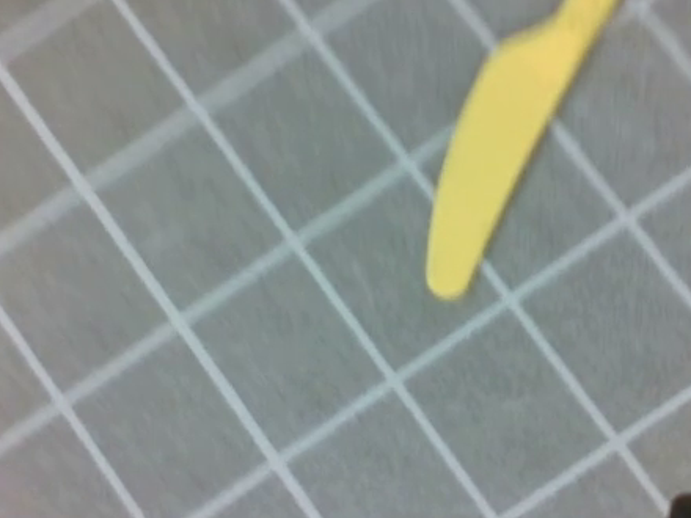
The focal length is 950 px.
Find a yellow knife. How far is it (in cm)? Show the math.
Location: (520, 85)
Opposite edges: (484, 63), (558, 104)
Apparent size = sqrt((558 - 484)^2 + (104 - 63)^2) = 85 px
Actual size ≈ 2.3 cm
Distance = focal length * actual size / apparent size = 950 * 2.3 / 85 = 25.7 cm
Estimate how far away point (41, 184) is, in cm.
26.8
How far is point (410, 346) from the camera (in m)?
0.26
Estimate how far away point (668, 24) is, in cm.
26.6
